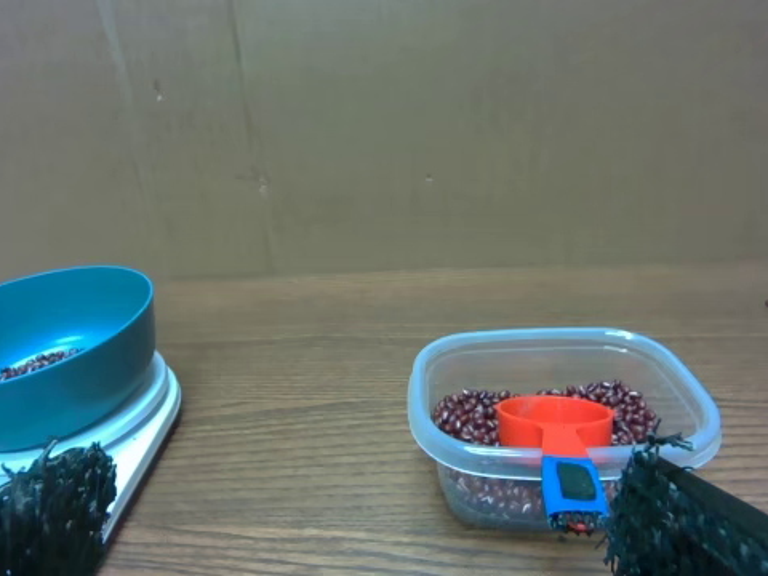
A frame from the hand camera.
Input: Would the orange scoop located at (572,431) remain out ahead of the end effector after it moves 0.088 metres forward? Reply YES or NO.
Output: YES
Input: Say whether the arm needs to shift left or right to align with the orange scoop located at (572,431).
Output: right
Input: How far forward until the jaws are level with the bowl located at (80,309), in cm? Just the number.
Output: 30.9
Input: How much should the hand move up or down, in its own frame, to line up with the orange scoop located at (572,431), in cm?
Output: 10.4 down
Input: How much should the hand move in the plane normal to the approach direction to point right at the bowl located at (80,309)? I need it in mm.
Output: 243 to the left and 125 down
